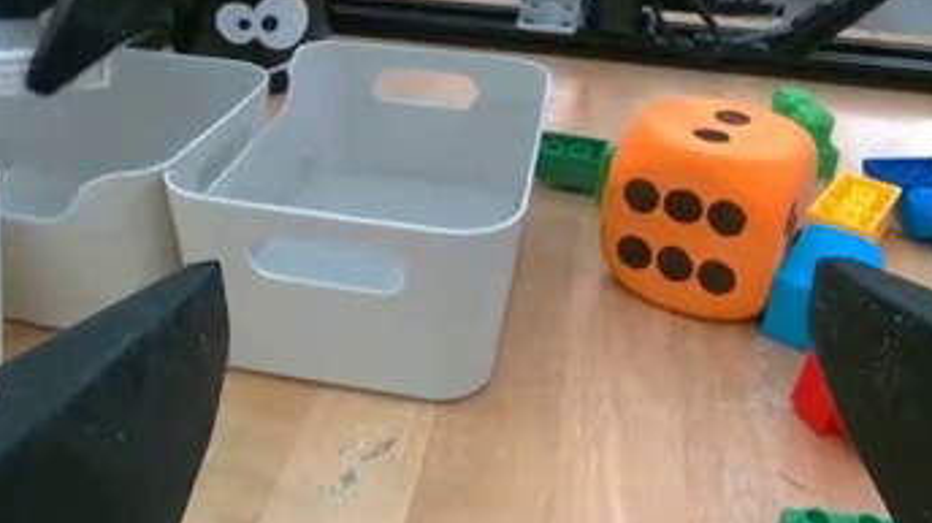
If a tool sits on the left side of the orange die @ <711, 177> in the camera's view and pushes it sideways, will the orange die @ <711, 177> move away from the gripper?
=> yes
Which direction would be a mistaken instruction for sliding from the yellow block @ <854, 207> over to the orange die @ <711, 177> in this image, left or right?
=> right
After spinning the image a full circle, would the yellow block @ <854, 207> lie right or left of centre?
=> right
